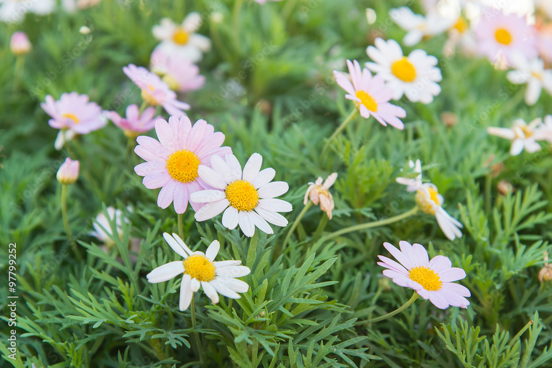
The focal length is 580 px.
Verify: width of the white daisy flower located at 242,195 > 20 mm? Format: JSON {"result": true}
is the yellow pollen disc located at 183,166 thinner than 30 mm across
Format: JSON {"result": true}
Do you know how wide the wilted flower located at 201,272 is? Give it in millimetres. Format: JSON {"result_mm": 36}
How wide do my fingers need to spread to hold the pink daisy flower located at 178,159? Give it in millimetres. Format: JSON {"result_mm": 39}
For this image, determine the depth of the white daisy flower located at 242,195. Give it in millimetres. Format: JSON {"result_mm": 241}
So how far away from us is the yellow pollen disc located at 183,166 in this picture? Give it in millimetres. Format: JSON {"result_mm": 243}
